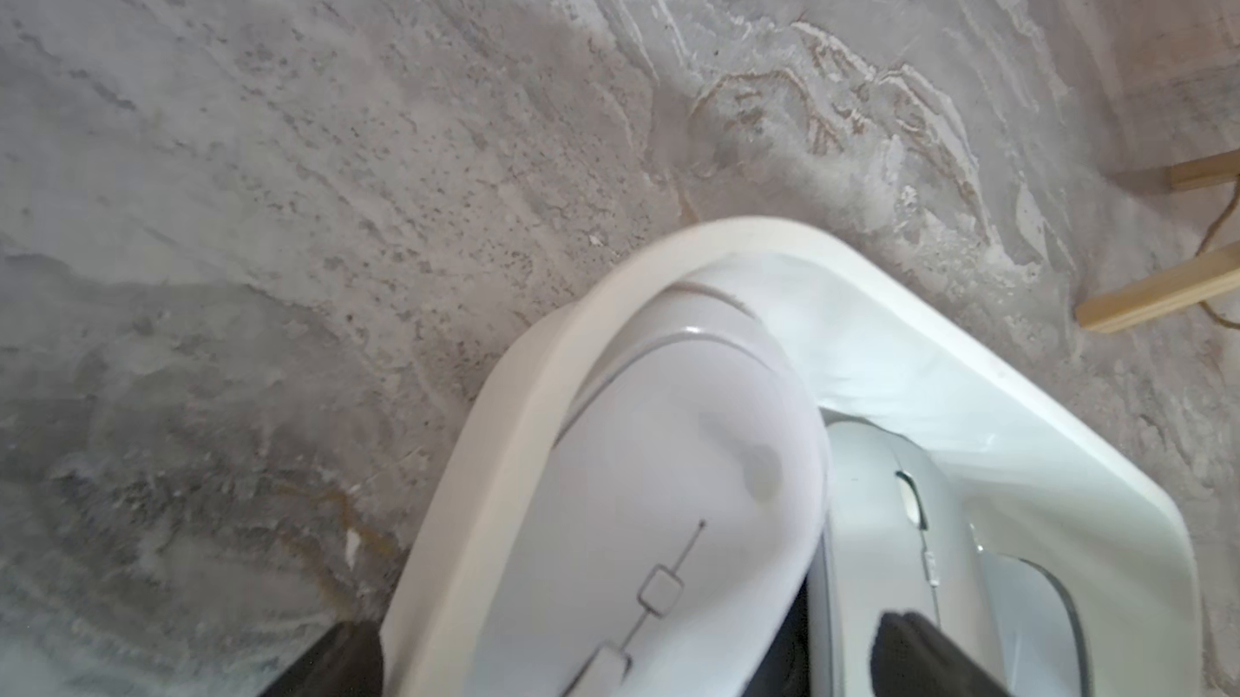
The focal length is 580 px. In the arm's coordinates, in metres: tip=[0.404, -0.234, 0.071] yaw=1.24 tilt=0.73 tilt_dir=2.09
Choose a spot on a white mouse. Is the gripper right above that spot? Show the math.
White mouse: at (663, 549)
Going straight down, the gripper lands at: (629, 636)
Error right in the picture ~ 0.004 m
Error up in the picture ~ 0.013 m
Picture right, in the arm's axes = (cos(yaw), sin(yaw)) = (cos(1.24), sin(1.24)) = (0.325, 0.946)
Picture up, in the arm's axes = (-sin(yaw), cos(yaw)) = (-0.946, 0.325)
Move = error right * picture right + error up * picture up = 0.004 * (0.325, 0.946) + 0.013 * (-0.946, 0.325) = (-0.011, 0.008) m
New position = tip + move = (0.404, -0.234) + (-0.011, 0.008) = (0.393, -0.226) m
Distance to move = sqrt((-0.011)**2 + 0.008**2) = 0.014 m
Lined up (within 0.02 m)? 0.014 < 0.02, so yes
